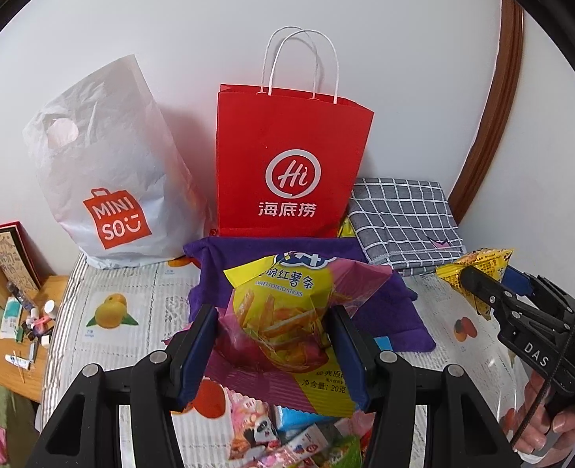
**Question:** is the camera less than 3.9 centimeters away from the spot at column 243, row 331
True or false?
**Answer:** False

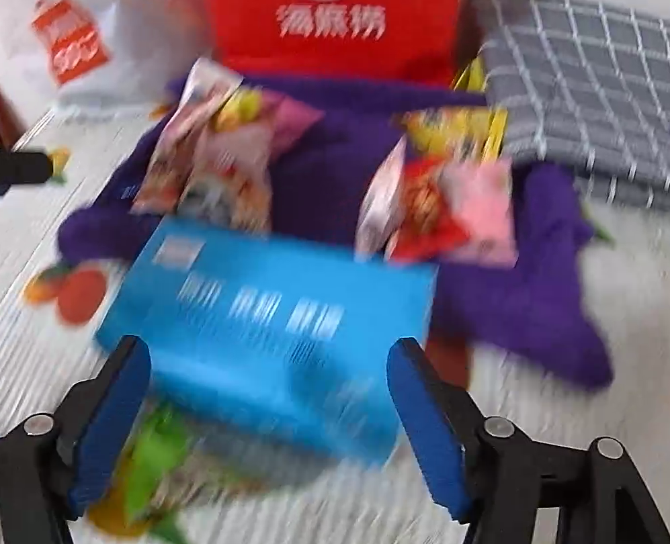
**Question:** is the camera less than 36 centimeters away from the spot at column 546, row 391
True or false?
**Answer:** True

